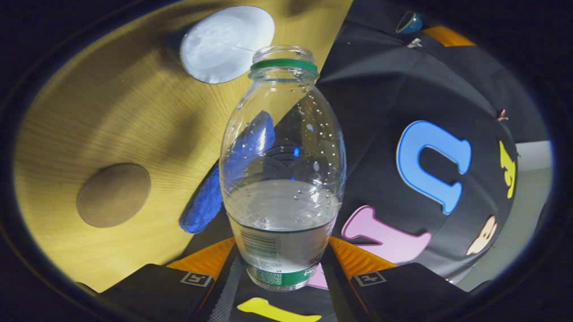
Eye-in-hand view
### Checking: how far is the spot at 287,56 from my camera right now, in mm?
approx. 75 mm

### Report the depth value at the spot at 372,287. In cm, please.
approx. 5.2 cm

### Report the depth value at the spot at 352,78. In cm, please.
approx. 53.6 cm

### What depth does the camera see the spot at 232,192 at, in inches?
approx. 3.3 in

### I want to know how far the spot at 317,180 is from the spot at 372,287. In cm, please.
approx. 7.3 cm

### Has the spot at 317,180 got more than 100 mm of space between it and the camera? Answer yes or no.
no

